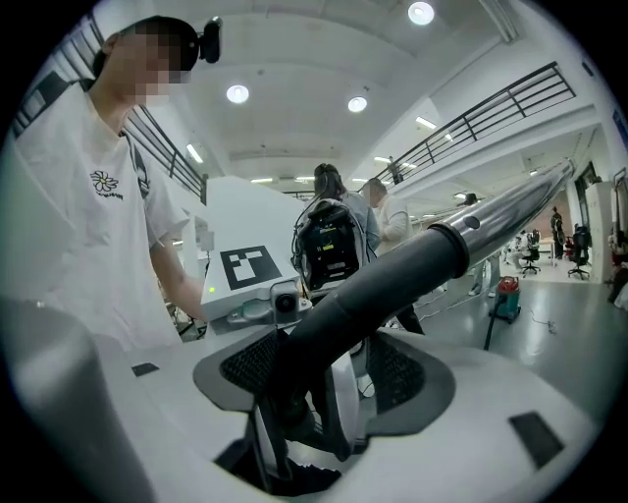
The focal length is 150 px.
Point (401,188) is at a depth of 4.0 m.
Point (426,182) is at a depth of 3.3 m.
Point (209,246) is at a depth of 2.6 m.
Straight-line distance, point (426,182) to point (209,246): 5.4 m.
